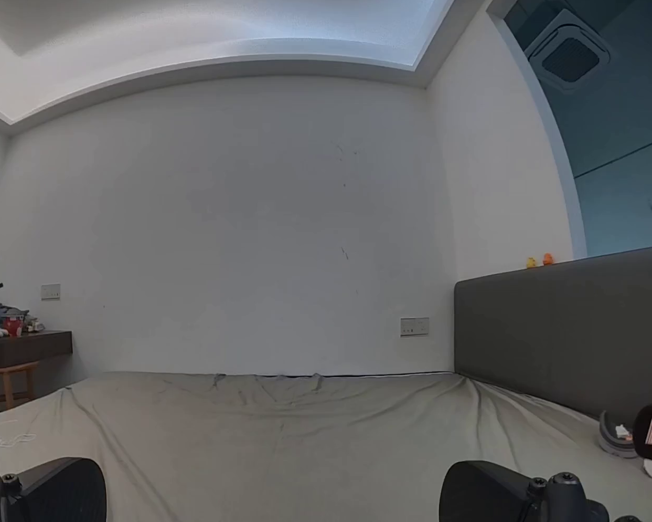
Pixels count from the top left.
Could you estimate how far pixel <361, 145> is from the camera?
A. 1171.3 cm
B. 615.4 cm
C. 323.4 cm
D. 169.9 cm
D
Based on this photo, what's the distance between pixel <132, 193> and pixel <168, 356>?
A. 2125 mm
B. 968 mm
B
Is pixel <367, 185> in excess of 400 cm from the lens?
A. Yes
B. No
B
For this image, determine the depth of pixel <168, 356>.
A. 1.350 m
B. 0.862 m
A
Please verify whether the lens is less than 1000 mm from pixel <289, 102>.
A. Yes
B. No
B
